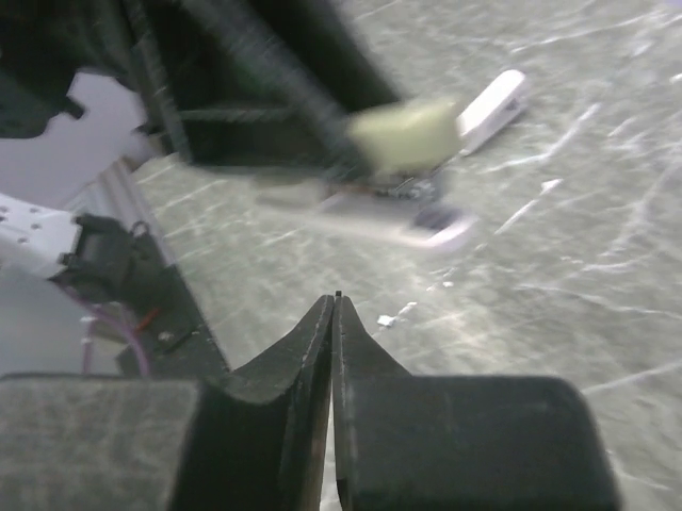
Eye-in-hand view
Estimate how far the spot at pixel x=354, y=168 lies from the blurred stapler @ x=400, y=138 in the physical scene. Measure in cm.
1.9
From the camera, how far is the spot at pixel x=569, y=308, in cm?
40.6
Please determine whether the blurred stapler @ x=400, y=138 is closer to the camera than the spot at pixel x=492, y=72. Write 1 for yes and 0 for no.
1
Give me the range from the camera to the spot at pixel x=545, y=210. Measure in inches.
18.0
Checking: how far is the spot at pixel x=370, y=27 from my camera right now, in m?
0.683
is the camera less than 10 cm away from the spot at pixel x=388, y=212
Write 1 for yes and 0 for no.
0
